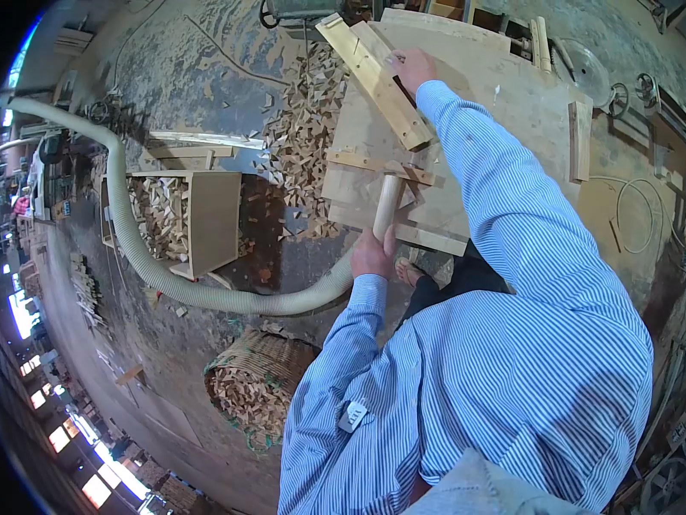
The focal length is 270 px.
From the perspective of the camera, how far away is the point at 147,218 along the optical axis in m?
1.278

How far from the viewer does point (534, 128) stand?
0.434 metres

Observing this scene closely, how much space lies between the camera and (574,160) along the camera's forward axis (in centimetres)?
41.7

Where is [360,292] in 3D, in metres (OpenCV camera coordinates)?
(0.036, 0.072, 0.536)

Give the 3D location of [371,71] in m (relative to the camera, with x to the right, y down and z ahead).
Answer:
(0.053, -0.421, 0.488)

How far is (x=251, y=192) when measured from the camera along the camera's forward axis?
1.516 m

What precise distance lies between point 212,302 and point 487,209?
2066 mm

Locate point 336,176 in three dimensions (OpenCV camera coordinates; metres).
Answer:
(-0.017, -0.185, 0.584)

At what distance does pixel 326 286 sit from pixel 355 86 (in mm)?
1192

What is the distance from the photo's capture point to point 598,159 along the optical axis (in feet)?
3.205

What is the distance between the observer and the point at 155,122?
1.733 m

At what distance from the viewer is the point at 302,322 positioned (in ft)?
5.714

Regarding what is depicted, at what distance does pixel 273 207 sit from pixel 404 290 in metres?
0.932

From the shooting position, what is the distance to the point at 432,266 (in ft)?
4.654

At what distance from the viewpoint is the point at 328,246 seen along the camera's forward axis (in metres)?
1.556
